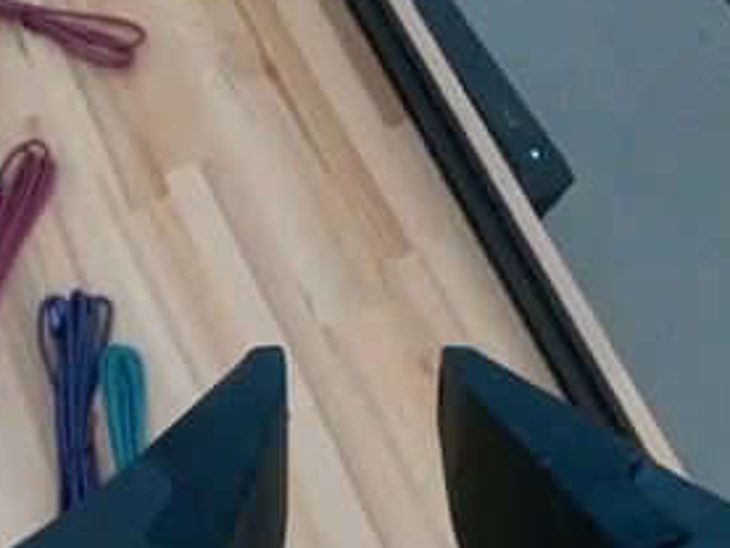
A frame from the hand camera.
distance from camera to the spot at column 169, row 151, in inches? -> Estimated at 20.3 inches.
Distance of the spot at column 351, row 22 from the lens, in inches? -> Depth: 22.0 inches.
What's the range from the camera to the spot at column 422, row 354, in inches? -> Its depth is about 19.8 inches.
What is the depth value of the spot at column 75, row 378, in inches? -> It's 18.0 inches away.
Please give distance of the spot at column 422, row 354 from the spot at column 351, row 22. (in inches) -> About 8.7 inches apart.
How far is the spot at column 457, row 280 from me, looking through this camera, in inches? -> Roughly 20.4 inches.
